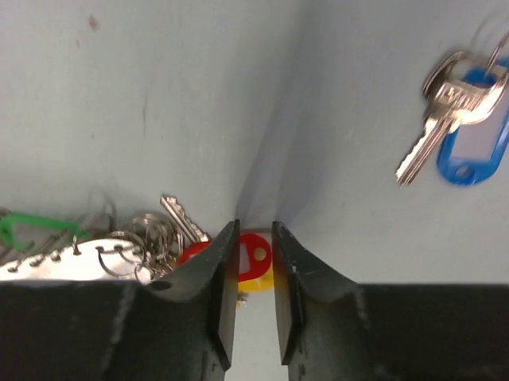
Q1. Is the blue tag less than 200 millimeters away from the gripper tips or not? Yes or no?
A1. yes

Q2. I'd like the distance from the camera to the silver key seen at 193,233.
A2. approximately 158 millimeters

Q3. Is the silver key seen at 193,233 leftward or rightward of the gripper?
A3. left

